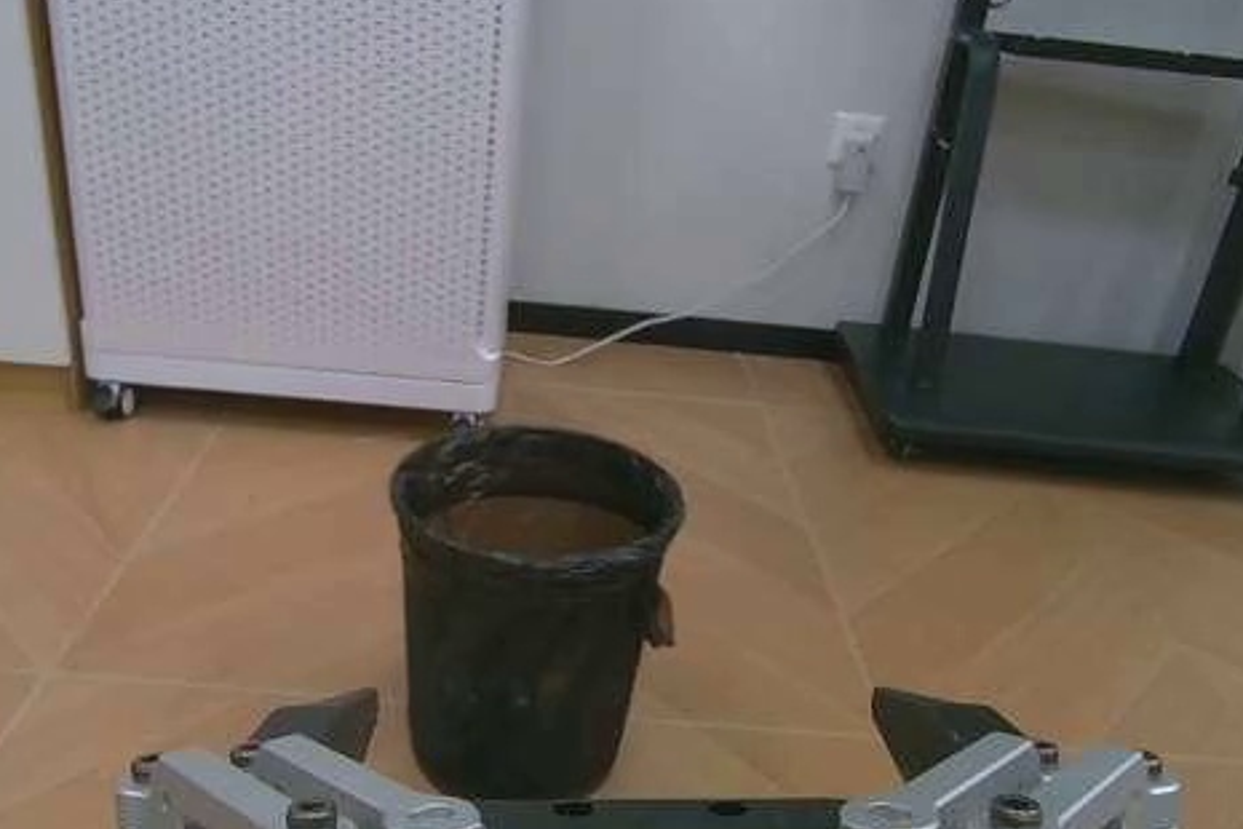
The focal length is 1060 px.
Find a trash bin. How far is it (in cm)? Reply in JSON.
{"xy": [535, 530], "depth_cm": 98.1}
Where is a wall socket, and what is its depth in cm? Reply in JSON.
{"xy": [856, 132], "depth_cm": 176.6}
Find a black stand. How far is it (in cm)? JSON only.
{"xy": [934, 386], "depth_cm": 162.9}
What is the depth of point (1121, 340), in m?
1.94
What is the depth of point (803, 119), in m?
1.77
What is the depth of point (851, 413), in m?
1.75
